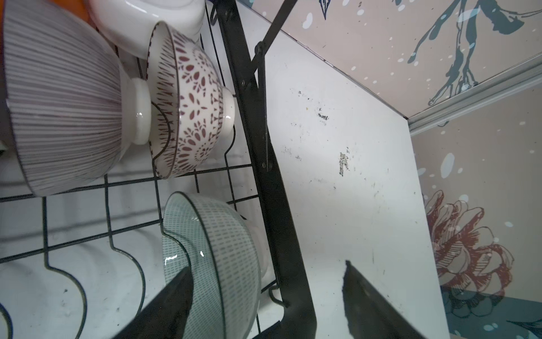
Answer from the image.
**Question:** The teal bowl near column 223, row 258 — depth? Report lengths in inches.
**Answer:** 4.0 in

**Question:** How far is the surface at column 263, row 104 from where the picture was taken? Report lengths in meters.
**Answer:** 0.188 m

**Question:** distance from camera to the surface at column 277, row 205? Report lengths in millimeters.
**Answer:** 199 mm

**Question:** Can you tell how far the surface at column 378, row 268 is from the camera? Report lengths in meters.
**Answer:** 0.328 m

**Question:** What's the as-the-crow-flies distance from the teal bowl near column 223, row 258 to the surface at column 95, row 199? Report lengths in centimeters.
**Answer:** 14.2 cm

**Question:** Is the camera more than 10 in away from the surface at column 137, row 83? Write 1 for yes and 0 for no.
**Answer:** 0

